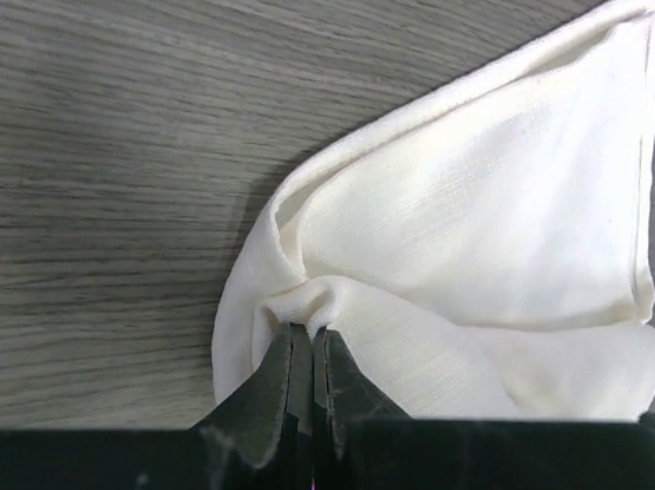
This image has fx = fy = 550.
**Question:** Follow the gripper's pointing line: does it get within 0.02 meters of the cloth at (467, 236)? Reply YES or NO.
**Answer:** NO

